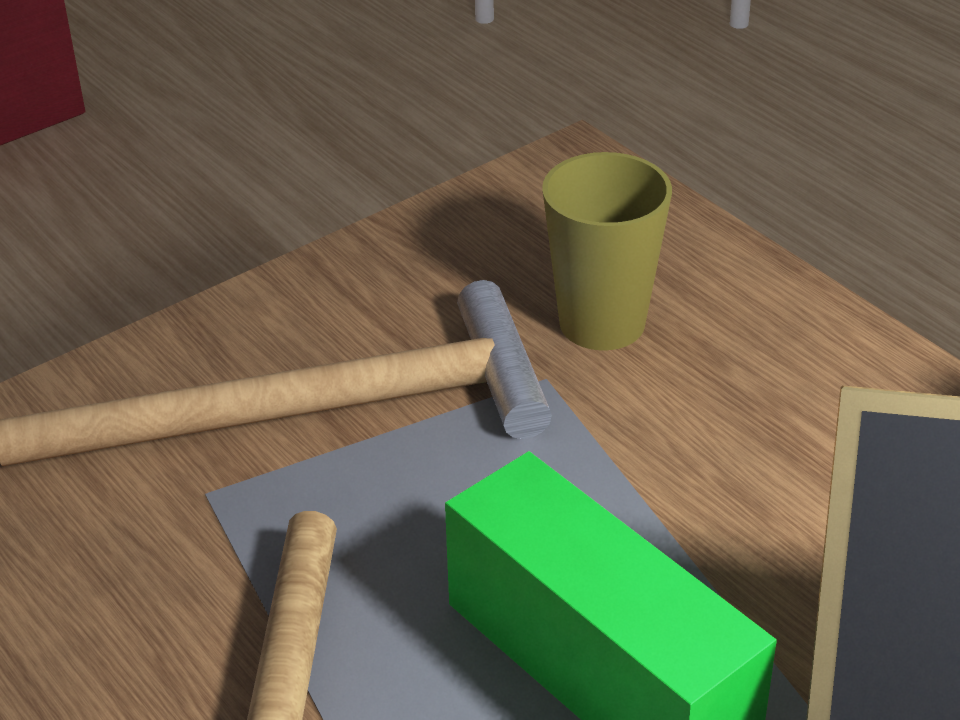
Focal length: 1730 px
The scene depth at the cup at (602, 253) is 944mm.
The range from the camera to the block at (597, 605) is 754mm.
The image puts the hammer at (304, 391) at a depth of 943mm.
